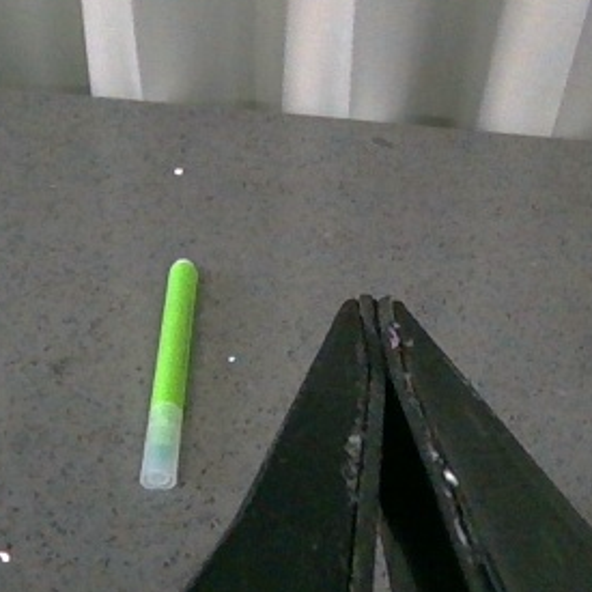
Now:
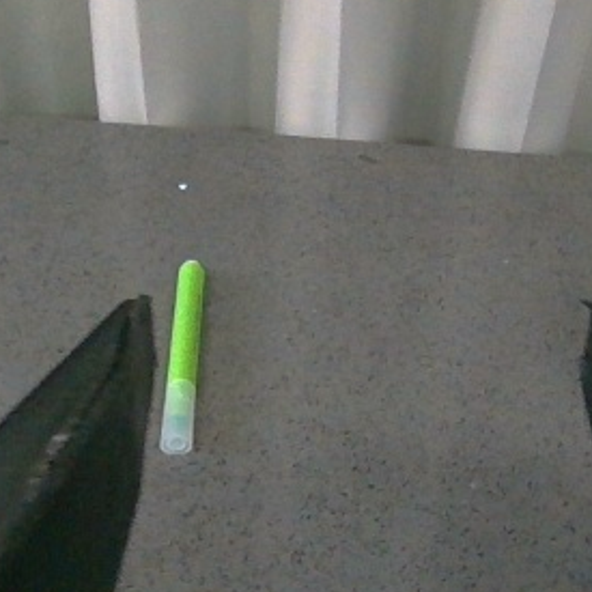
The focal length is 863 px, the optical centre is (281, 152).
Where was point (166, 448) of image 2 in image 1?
[147, 483]
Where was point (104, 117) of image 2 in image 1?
[95, 91]
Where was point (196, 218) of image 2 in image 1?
[192, 208]
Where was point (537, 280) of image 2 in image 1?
[568, 286]
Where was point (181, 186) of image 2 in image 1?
[177, 171]
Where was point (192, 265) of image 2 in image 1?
[184, 265]
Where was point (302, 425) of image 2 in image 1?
hidden
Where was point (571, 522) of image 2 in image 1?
out of view
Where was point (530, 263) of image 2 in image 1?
[561, 266]
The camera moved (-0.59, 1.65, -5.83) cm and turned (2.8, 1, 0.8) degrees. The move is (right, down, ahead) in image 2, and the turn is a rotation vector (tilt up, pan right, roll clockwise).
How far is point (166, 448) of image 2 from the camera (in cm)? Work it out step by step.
In image 1: (147, 483)
Lens distortion: small
Corrected for the turn = (147, 483) rotated by (-2.8, -1, -0.8) degrees = (134, 535)
Parallax in y = 535 - 448 = 87 px
Pixels from centre = 535 - 152 = 383 px
Depth = (focal length × move down - pixels from centre × move ahead) / parallax = (863 × 1.65 - 383 × (-5.83)) / 87 = (1423.95 - (-2232.89)) / 87 = 3656.84 / 87 = 42.0 cm
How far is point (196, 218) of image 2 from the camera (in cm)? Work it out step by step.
In image 1: (192, 208)
Lens distortion: small
Corrected for the turn = (192, 208) rotated by (-2.8, -1, -0.8) degrees = (177, 252)
Parallax in y = 252 - 218 = 34 px
Pixels from centre = 252 - 152 = 100 px
Depth = (focal length × move down - pixels from centre × move ahead) / parallax = (863 × 1.65 - 100 × (-5.83)) / 34 = (1423.95 - (-583)) / 34 = 2006.95 / 34 = 59.0 cm
